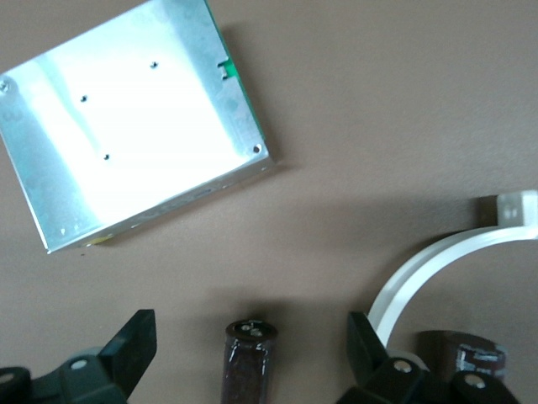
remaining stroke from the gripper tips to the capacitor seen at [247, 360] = 1 cm
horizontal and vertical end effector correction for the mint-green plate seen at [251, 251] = can't see any mint-green plate
